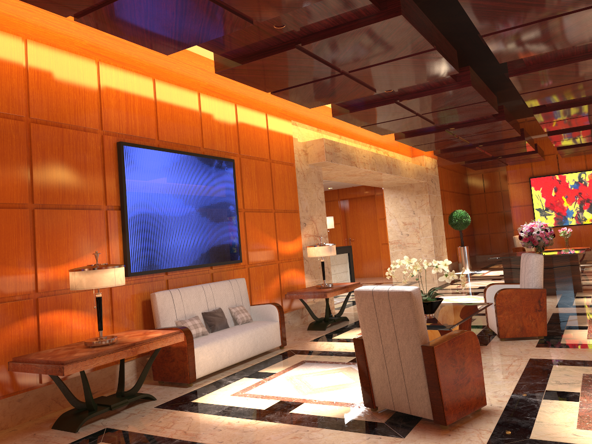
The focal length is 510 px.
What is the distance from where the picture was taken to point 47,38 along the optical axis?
499 centimetres

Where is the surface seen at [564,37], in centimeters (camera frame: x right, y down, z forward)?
(289, -176, 552)

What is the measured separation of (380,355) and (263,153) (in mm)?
4777

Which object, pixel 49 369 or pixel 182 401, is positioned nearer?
pixel 49 369

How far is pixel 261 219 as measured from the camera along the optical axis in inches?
304

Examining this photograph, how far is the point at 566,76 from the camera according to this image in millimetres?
7015

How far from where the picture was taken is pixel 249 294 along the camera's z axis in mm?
7292

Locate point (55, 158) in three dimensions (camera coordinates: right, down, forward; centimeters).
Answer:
(-229, -41, 488)

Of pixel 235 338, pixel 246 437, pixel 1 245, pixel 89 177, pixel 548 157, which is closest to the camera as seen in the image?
pixel 246 437

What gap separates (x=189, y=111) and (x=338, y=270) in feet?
25.5

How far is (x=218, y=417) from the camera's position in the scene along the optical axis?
409 cm

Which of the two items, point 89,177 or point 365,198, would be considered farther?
point 365,198

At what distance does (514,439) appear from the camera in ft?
10.5

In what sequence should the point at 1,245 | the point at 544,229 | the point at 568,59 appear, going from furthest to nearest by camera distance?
the point at 544,229
the point at 568,59
the point at 1,245

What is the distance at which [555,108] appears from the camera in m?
9.13

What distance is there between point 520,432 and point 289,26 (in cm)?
382

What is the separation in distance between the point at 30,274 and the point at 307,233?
5102 millimetres

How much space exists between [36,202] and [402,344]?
3440 millimetres

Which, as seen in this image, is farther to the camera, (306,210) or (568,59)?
(306,210)

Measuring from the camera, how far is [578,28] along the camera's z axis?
527cm

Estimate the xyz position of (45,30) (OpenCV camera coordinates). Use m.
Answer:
(-2.44, -1.67, 4.99)

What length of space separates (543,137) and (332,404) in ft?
51.7

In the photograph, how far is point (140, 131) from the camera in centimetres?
586
